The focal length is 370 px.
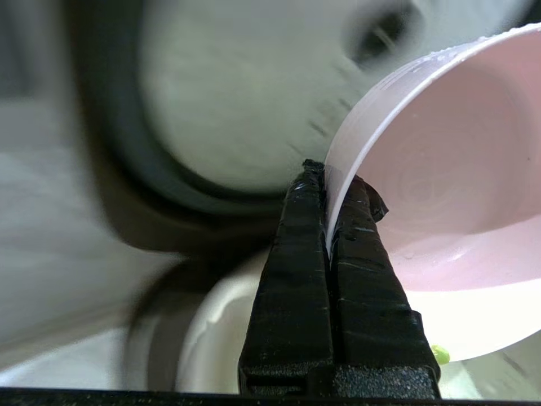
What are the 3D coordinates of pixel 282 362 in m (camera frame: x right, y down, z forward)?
(0.002, 0.030, 0.068)

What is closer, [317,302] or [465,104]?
[317,302]

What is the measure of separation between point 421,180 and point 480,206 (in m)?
0.035

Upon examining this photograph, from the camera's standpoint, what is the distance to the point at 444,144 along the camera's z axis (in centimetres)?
15.2

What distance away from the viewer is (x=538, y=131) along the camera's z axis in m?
0.144

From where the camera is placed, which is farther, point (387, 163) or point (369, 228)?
point (387, 163)

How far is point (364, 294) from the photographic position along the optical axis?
0.268ft

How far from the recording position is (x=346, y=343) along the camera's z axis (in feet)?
0.233

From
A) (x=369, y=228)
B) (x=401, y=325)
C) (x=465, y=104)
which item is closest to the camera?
(x=401, y=325)

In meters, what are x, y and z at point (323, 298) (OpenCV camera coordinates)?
(0.012, 0.021, 0.081)

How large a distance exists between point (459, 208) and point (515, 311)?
0.052 meters

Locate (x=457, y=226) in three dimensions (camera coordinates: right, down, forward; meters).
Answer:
(0.091, 0.011, 0.173)

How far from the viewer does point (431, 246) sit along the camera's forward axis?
0.176 meters

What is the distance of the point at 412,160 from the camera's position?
15.5cm

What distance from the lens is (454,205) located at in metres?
0.169

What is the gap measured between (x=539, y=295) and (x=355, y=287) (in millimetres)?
125

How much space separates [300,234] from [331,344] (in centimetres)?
3.6

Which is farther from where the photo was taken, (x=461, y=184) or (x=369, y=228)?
(x=461, y=184)

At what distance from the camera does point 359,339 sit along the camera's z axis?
0.235 feet

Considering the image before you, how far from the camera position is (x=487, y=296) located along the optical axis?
16.4cm

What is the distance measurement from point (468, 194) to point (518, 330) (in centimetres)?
6.3

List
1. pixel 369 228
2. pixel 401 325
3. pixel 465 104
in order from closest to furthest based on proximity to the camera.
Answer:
pixel 401 325 < pixel 369 228 < pixel 465 104
